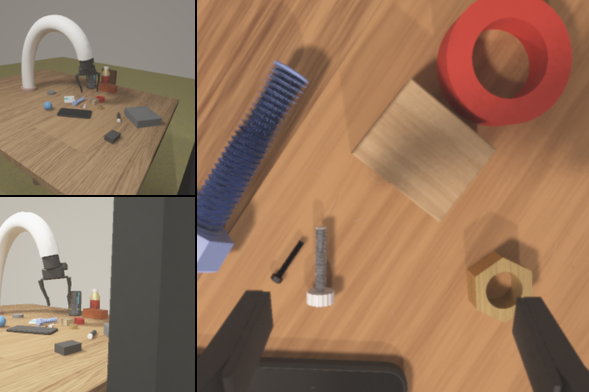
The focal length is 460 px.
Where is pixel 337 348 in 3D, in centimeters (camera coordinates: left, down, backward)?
(2.5, 7.0, -21.0)

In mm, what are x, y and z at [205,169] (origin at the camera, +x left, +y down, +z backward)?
(79, -11, -196)

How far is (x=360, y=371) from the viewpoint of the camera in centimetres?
20.4

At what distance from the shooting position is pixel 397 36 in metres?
0.198

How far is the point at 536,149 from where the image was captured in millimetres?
211

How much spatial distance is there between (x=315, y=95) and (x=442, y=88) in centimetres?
5.5

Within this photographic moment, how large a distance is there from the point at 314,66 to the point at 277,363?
12.9cm

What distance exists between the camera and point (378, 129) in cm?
17.7

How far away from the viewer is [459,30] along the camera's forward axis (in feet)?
0.598

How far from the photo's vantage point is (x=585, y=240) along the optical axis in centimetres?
21.9

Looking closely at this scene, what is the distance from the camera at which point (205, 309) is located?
0.201 meters

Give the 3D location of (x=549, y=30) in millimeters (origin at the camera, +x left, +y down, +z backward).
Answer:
(-63, -67, -187)

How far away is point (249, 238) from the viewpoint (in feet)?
0.656

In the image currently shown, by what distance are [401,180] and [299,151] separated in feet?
0.162

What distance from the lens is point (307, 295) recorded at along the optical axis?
197mm
